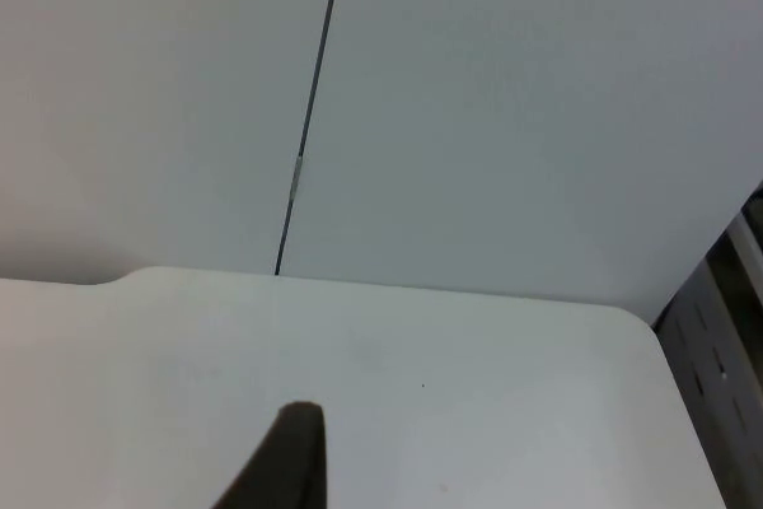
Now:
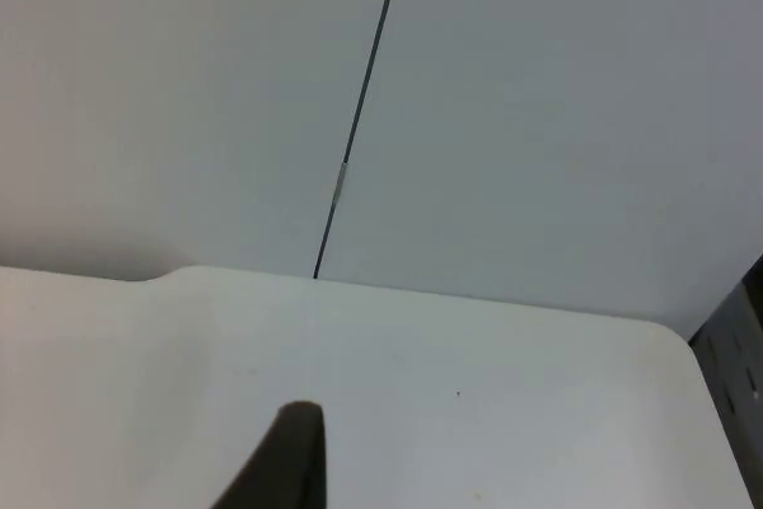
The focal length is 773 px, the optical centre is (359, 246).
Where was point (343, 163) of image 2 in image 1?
[299, 157]
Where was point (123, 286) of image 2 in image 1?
[79, 291]
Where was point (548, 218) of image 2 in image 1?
[507, 207]
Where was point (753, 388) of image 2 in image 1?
[721, 369]
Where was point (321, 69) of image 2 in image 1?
[269, 64]
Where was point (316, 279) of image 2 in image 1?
[277, 275]
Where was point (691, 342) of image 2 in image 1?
[655, 327]
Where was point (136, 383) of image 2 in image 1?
[93, 389]
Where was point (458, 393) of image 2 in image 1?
[422, 386]
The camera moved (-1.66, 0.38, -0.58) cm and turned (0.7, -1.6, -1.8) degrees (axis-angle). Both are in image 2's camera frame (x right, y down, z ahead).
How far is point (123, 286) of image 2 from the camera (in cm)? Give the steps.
Match in image 1: (79, 291)
Lens distortion: small
Corrected for the turn = (79, 291) rotated by (-0.7, 1.6, 1.8) degrees = (102, 292)
Shift in x = 102 - 123 = -21 px
Pixels from centre = 102 - 359 = -257 px
Depth = (focal length * move right - pixels from centre * move ahead) / shift = (773 * (-1.66) - (-257) * (-0.58)) / (-21) = (-1283.18 - 149.06) / (-21) = -1432.24 / (-21) = 68.2 cm
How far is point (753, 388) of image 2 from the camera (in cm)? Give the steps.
Match in image 1: (721, 369)
Lens distortion: small
Corrected for the turn = (721, 369) rotated by (-0.7, 1.6, 1.8) degrees = (744, 392)
Shift in x = 744 - 753 = -9 px, too small to triangulate
Estimated depth ~ 114.6 cm
